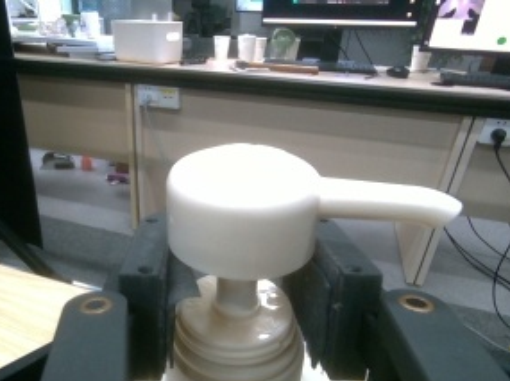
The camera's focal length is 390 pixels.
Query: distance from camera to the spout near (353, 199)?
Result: 0.078 meters.
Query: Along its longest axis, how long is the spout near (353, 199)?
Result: It measures roughly 0.028 meters.
